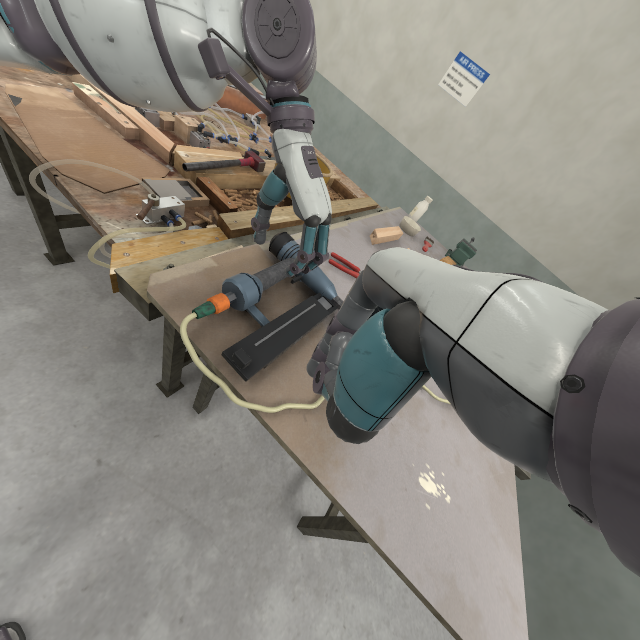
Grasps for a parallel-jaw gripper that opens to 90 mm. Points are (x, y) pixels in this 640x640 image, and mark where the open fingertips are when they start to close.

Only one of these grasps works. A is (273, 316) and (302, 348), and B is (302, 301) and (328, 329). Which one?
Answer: A

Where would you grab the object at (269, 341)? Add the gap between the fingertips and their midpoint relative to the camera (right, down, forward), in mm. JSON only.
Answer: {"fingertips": [[260, 322], [296, 356]], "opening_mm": 89, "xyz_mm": [-75, 35, 424]}

